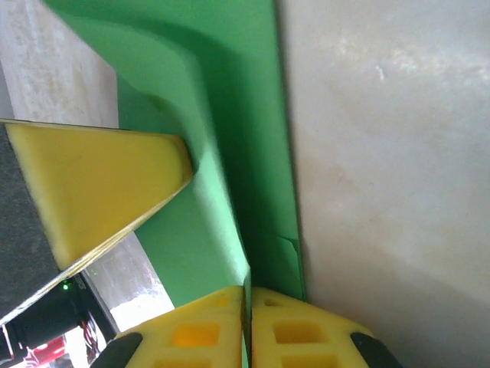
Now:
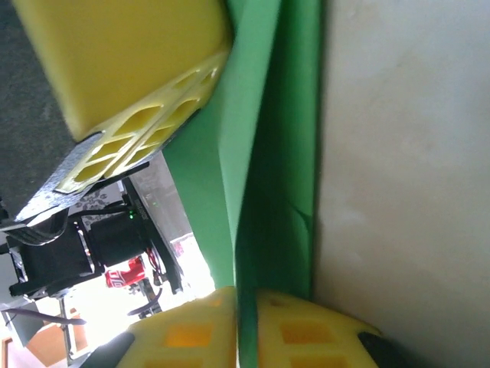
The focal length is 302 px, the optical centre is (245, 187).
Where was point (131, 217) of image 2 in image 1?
[65, 287]
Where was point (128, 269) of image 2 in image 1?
[45, 346]
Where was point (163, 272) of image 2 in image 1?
[101, 348]
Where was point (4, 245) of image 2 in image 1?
out of view
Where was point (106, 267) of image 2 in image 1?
[29, 350]
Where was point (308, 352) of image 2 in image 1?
on the gripper
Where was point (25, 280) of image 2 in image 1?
out of view
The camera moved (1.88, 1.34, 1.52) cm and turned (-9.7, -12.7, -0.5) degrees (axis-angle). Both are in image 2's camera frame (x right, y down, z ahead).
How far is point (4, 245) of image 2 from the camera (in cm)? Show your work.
Same point in image 1: out of view, so can't triangulate
Depth ~ 31.7 cm
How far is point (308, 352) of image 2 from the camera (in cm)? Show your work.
Same point in image 1: it moves with the camera, so can't triangulate
Depth ~ 5.8 cm
